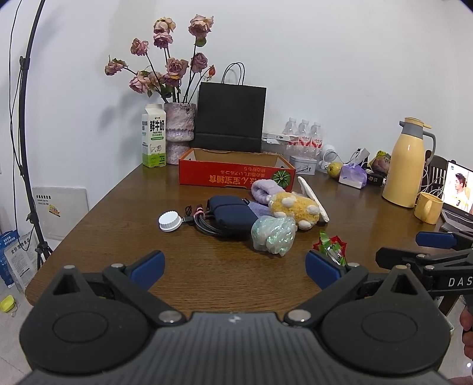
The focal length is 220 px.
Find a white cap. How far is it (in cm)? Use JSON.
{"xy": [170, 221], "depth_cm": 36.5}
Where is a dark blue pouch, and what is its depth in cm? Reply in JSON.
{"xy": [232, 213], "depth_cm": 36.6}
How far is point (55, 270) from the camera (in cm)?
22.3
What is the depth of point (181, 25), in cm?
71.3
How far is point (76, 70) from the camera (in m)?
0.70
